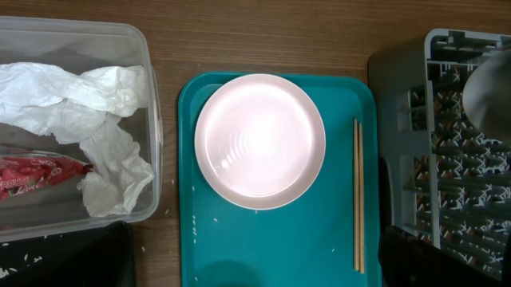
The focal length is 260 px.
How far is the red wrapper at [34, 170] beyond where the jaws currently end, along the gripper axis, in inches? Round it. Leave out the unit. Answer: 5
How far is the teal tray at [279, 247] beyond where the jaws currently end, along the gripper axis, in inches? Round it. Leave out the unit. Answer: 8
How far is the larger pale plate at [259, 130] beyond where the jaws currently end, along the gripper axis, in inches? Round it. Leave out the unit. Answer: 11
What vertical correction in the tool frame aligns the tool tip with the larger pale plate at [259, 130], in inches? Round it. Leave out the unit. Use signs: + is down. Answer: 3
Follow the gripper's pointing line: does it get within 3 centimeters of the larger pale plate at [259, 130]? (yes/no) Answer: No
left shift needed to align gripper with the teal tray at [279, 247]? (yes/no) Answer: No
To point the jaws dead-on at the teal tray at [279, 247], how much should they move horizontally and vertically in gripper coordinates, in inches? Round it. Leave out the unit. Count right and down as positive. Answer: 1, 9
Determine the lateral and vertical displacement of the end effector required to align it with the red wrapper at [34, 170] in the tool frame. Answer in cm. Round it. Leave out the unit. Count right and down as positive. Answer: -21, 6
